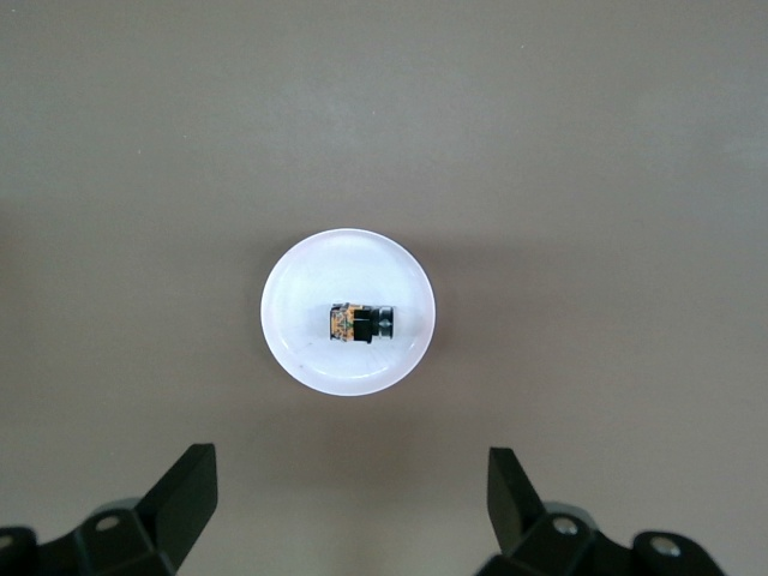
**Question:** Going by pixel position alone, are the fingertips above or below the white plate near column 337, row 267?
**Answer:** below

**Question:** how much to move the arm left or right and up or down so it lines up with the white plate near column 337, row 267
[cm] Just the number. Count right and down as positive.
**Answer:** -3.9, -4.5

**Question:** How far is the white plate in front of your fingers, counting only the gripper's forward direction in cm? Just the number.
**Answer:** 34.2

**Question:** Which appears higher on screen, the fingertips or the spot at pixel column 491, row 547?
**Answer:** the fingertips

